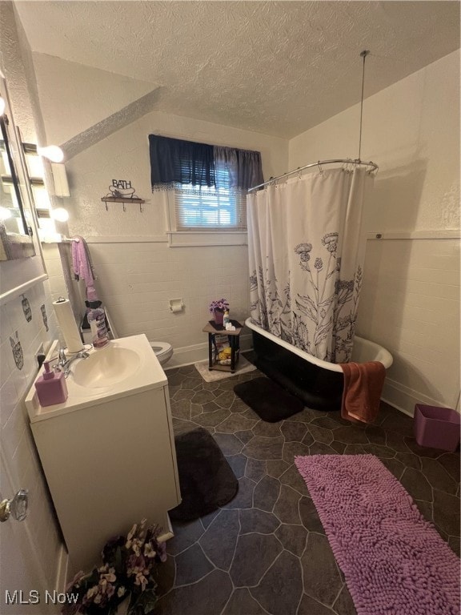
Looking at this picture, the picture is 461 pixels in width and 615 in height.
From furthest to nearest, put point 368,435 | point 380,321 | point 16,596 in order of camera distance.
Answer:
point 380,321 > point 368,435 > point 16,596

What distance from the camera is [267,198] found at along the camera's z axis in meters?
2.20

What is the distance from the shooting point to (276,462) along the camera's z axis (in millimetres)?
1577

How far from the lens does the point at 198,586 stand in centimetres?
103

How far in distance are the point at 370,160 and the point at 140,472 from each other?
9.15 ft

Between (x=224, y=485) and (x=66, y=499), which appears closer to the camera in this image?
(x=66, y=499)

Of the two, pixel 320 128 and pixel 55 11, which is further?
pixel 320 128

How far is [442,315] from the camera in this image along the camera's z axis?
1.75 meters

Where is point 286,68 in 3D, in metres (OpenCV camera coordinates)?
(0.40, -1.69, 1.67)

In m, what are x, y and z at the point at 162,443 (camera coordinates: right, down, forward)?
(-0.31, 0.62, 1.08)

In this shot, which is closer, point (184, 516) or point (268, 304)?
point (184, 516)

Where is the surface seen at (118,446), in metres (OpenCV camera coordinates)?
(-0.47, 0.59, 1.00)

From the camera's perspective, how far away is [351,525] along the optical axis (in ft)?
3.99

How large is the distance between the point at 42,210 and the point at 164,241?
111cm

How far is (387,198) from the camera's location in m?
1.99

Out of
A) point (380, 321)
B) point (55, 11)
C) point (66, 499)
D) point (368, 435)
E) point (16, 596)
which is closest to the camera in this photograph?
point (16, 596)

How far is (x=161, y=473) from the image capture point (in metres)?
1.12

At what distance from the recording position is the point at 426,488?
139cm

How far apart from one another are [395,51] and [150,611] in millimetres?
3198

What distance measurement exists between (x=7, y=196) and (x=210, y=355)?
80.1 inches

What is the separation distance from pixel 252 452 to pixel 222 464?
0.23m

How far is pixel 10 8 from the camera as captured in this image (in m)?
1.15

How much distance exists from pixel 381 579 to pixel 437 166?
2.40 metres
